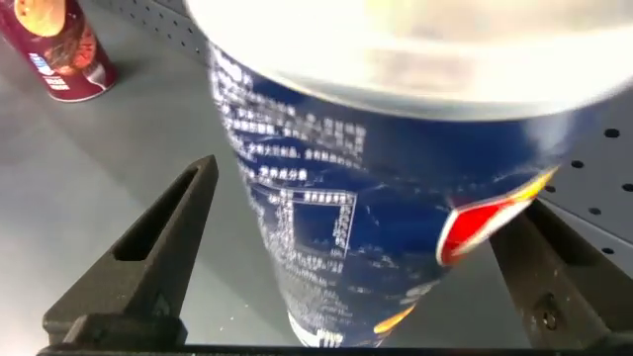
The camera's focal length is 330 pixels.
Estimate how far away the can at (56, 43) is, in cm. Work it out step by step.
True span: about 5.9 cm
Edges: (27, 60), (89, 25)
Span in pixels = sqrt((89 - 27)^2 + (60 - 25)^2) = 71 px
Depth = focal length * true span / span in pixels = 330 * 5.9 / 71 = 27.4 cm
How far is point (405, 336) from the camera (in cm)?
20.5
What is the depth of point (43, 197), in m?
0.257
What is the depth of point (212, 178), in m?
0.115
